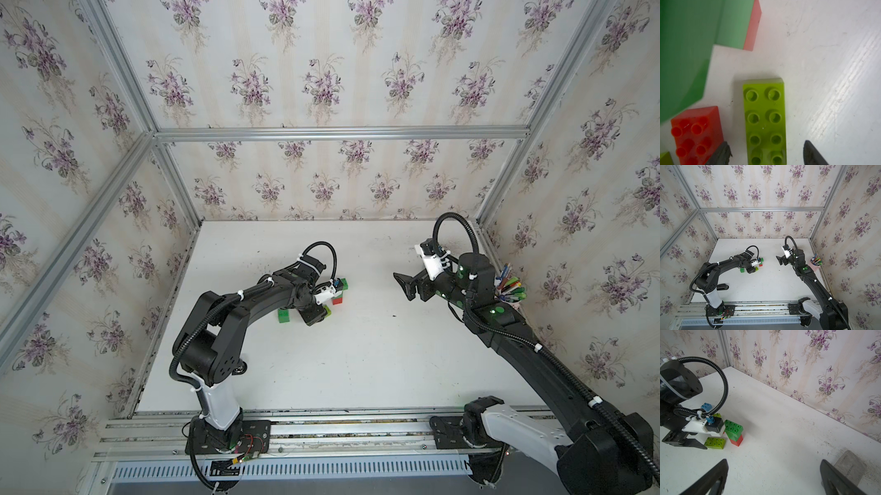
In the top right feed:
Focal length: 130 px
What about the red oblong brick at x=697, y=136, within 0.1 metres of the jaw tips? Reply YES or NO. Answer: YES
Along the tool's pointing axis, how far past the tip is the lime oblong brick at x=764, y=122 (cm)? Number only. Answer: 1.1
